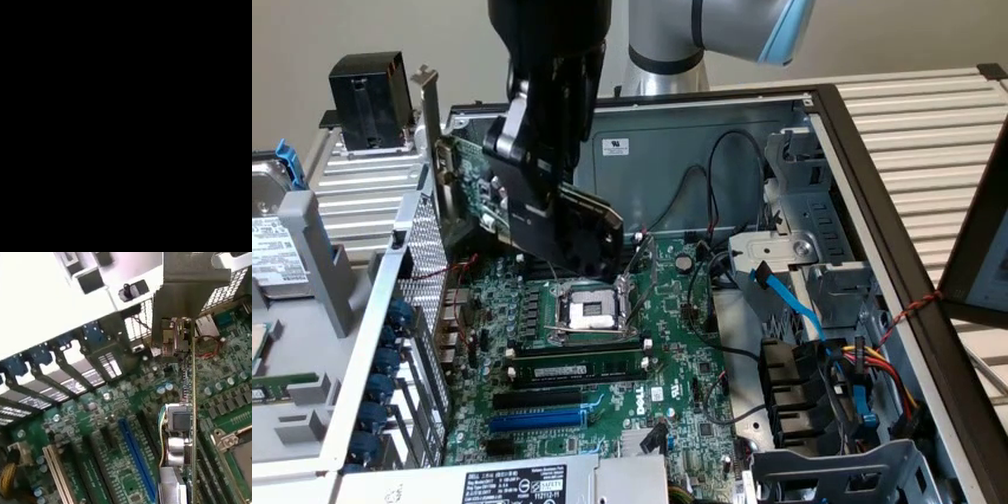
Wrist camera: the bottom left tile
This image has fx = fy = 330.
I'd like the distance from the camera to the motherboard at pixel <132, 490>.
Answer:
33.1 centimetres
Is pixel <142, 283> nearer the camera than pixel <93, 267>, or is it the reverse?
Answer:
pixel <142, 283>
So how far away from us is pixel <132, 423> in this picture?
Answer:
34.5 centimetres
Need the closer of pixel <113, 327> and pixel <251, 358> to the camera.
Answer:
pixel <113, 327>
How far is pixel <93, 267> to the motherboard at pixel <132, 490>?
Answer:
23.8 centimetres
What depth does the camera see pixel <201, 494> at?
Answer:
31.9 centimetres
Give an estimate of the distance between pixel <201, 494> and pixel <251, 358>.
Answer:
15.4 centimetres
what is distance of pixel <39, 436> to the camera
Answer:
35.2 centimetres
